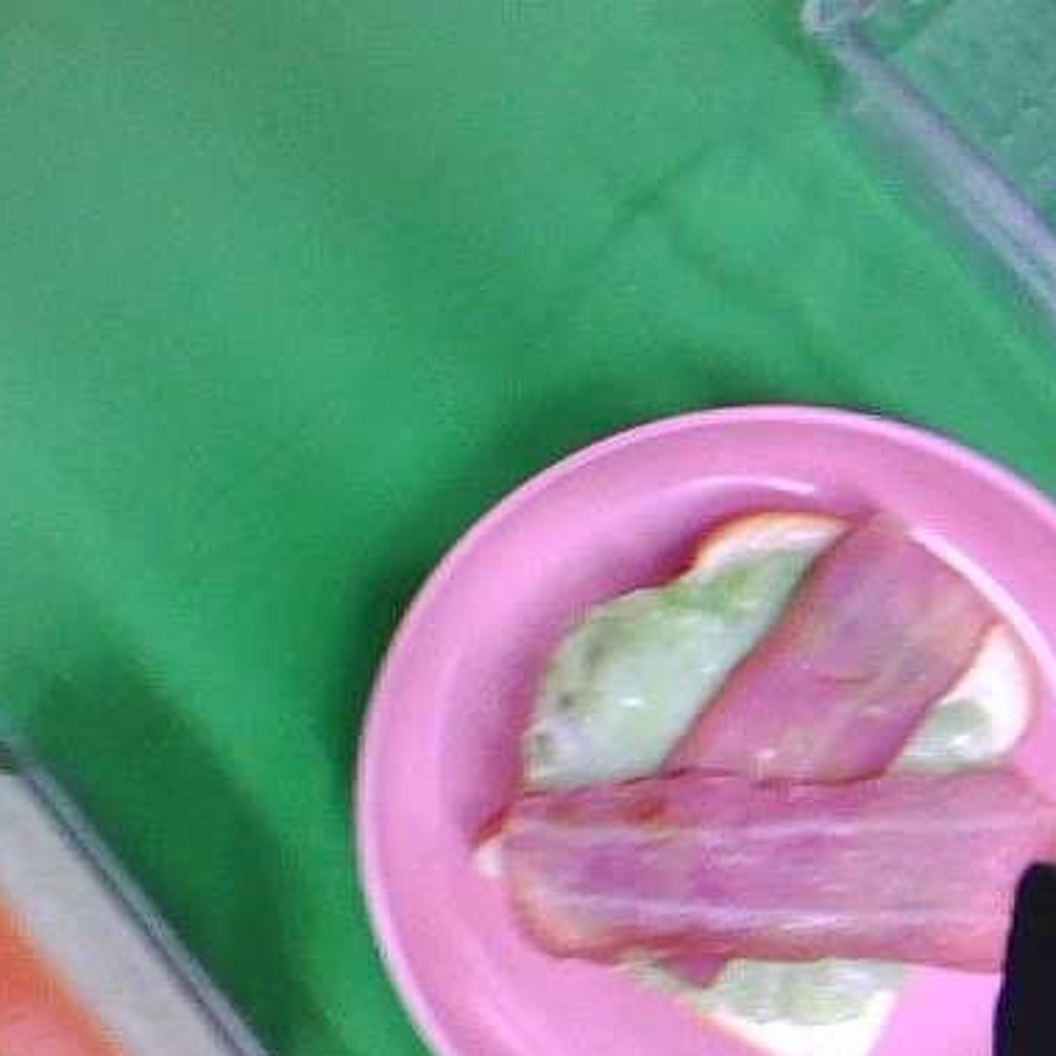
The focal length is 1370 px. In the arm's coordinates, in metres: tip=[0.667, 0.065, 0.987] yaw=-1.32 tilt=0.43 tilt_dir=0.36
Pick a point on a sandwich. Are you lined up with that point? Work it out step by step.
Sandwich: at (778, 809)
Spot straight below the gripper: (477, 787)
Gap right in the picture: about 0.074 m
Gap up in the picture: about -0.002 m
Picture right, in the arm's axes = (cos(yaw), sin(yaw)) = (cos(-1.32), sin(-1.32)) = (0.248, -0.969)
Picture up, in the arm's axes = (-sin(yaw), cos(yaw)) = (0.969, 0.248)
Move = gap right * picture right + gap up * picture up = 0.074 * (0.248, -0.969) + (-0.002) * (0.969, 0.248) = (0.016, -0.072) m
New position = tip + move = (0.667, 0.065) + (0.016, -0.072) = (0.683, -0.007) m
Distance to move = sqrt(0.016^2 + (-0.072)^2) = 0.074 m
Lined up (within 0.02 m)? 0.074 >= 0.02, so no
